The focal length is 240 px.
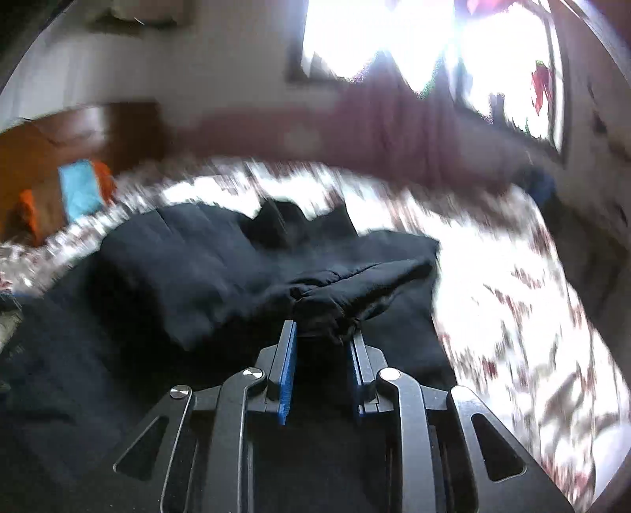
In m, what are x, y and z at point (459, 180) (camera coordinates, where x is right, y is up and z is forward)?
(0.718, 0.451, 1.045)

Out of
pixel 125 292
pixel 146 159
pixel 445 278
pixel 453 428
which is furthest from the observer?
pixel 146 159

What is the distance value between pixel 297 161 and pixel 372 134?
40.4 centimetres

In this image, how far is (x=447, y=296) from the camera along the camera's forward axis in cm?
43.3

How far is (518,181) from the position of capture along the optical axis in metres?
0.974

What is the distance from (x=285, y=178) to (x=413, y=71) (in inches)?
35.11

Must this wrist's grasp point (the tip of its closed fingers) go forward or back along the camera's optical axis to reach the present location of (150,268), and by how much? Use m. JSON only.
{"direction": "forward", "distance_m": 0.110}

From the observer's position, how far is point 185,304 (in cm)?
23.1

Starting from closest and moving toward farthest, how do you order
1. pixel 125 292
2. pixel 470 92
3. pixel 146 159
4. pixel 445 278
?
pixel 125 292, pixel 445 278, pixel 470 92, pixel 146 159

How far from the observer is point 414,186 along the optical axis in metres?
1.067

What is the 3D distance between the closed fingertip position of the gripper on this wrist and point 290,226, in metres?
0.347

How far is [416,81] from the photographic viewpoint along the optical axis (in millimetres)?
895

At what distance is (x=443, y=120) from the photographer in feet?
3.044

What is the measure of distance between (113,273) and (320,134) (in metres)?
1.139

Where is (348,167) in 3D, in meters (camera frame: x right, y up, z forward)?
(0.146, 0.499, 1.136)

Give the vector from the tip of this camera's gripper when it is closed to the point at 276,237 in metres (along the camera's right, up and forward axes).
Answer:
(-0.074, 0.089, 0.288)

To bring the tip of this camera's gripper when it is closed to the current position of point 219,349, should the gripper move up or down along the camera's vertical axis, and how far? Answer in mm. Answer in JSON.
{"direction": "down", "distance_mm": 39}

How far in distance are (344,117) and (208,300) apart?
3.651 feet

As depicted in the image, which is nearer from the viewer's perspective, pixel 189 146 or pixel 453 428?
pixel 453 428

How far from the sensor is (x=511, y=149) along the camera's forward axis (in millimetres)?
904

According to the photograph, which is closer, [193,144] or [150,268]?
[150,268]

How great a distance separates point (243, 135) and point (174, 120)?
551mm

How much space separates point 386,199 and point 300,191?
32.3 centimetres

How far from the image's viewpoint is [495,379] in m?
0.283

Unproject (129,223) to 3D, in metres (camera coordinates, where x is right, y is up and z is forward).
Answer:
(-0.280, 0.067, 0.278)

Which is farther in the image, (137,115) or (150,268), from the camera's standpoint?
(137,115)

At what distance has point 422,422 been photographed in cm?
5.2
